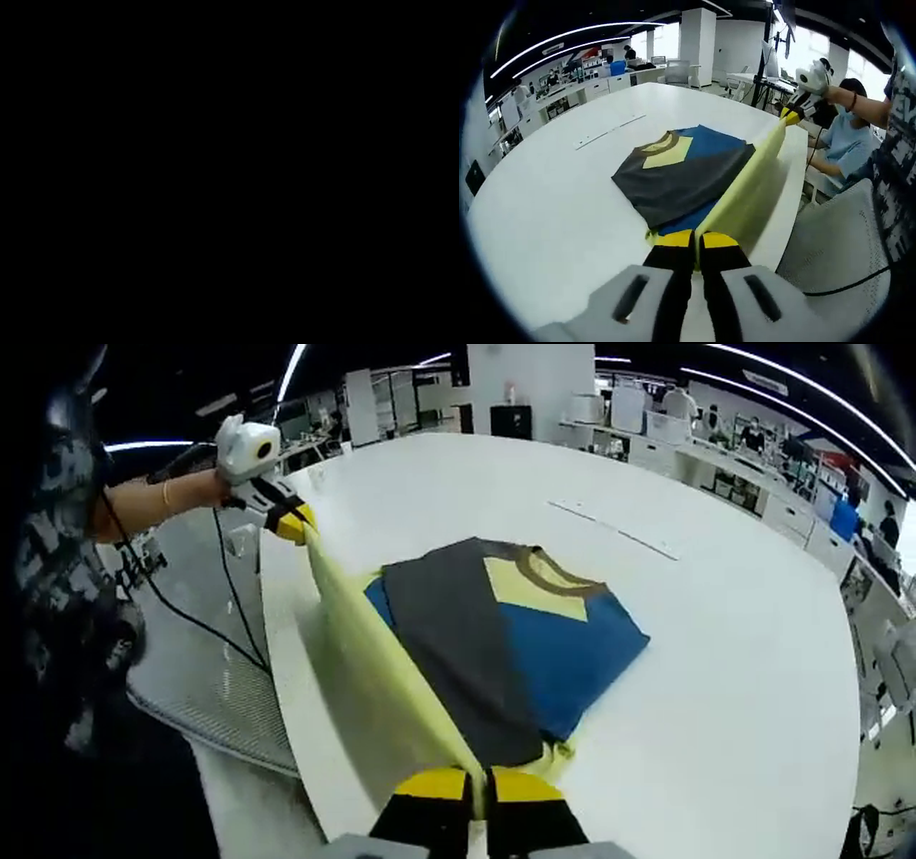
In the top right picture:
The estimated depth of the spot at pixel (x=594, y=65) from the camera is 3.77 m.
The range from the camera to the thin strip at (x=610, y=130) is 0.45 m.
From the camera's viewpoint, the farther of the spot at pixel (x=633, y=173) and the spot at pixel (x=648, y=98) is the spot at pixel (x=648, y=98).
